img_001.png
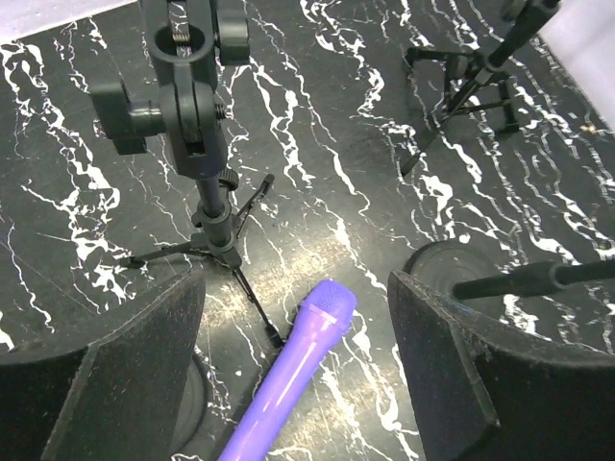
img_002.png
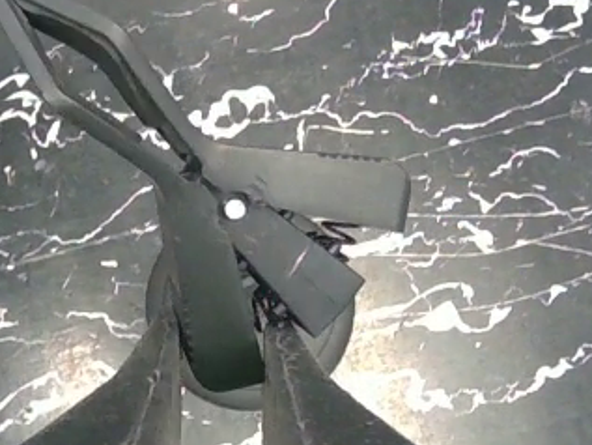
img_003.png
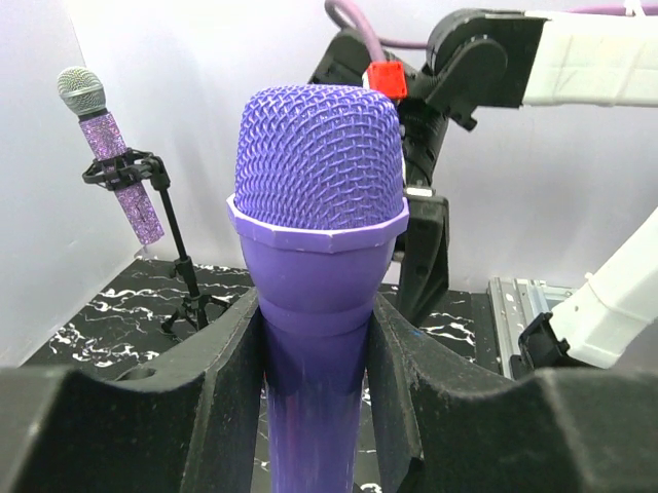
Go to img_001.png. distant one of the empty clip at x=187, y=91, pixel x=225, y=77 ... Pixel x=225, y=77
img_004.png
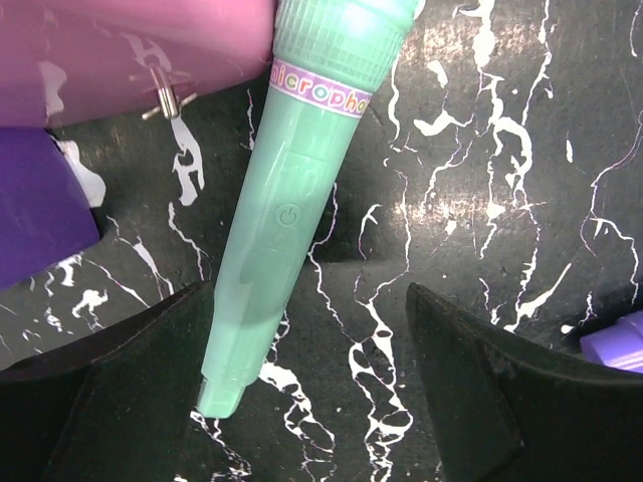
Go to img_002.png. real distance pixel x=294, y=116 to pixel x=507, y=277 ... 14.5 cm
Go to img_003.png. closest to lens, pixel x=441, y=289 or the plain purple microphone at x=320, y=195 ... The plain purple microphone at x=320, y=195
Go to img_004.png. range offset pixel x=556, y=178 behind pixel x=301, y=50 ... 5.4 cm
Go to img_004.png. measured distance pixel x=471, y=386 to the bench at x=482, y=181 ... 11.4 cm
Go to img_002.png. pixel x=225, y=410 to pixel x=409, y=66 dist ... 21.7 cm
